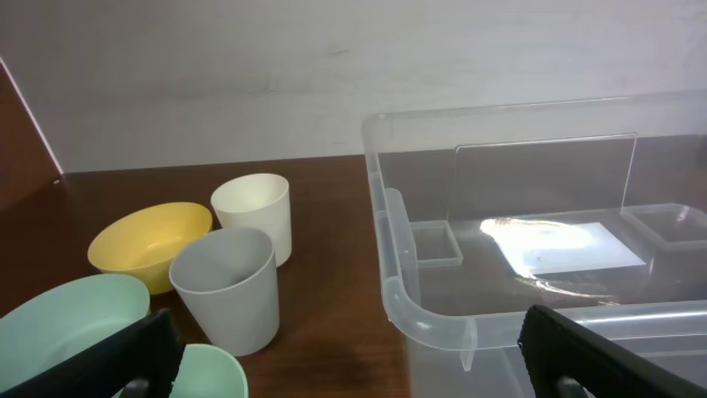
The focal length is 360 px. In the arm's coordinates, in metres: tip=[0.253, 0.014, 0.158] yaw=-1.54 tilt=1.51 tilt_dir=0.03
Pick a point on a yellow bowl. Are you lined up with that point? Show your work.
Yellow bowl: pixel (134, 249)
Going straight down, the gripper lands: below the picture
Error right in the picture: about -0.255 m
Error up in the picture: about 0.252 m
Picture right, in the arm's axes = (cos(yaw), sin(yaw)) = (cos(-1.54), sin(-1.54)) = (0.031, -1.000)
Picture up, in the arm's axes = (-sin(yaw), cos(yaw)) = (1.000, 0.031)
Move = error right * picture right + error up * picture up = -0.255 * (0.031, -1.000) + 0.252 * (1.000, 0.031) = (0.244, 0.263) m
New position = tip + move = (0.253, 0.014) + (0.244, 0.263) = (0.497, 0.277) m
Distance to move = sqrt(0.244^2 + 0.263^2) = 0.359 m
Lined up (within 0.02 m)? 0.359 >= 0.02, so no
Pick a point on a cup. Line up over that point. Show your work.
Cup: pixel (251, 199)
Going straight down, the gripper lands: below the picture
Error right in the picture: about -0.115 m
Error up in the picture: about 0.263 m
Picture right, in the arm's axes = (cos(yaw), sin(yaw)) = (cos(-1.54), sin(-1.54)) = (0.031, -1.000)
Picture up, in the arm's axes = (-sin(yaw), cos(yaw)) = (1.000, 0.031)
Move = error right * picture right + error up * picture up = -0.115 * (0.031, -1.000) + 0.263 * (1.000, 0.031) = (0.259, 0.123) m
New position = tip + move = (0.253, 0.014) + (0.259, 0.123) = (0.512, 0.137) m
Distance to move = sqrt(0.259^2 + 0.123^2) = 0.287 m
Lined up before the move (within 0.02 m)? 0.287 >= 0.02, so no
